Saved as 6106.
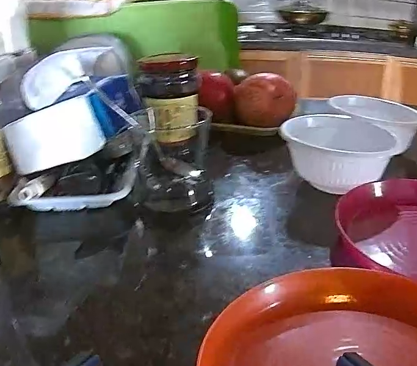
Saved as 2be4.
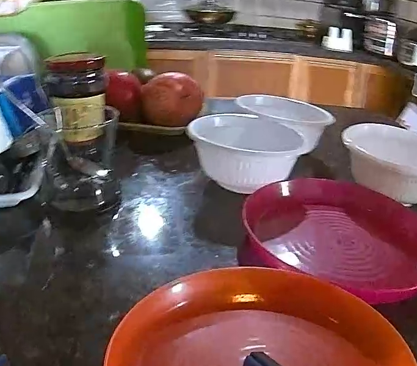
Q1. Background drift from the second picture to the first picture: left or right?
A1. right

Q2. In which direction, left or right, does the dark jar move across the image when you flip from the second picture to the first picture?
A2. right

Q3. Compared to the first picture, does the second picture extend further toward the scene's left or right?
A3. right

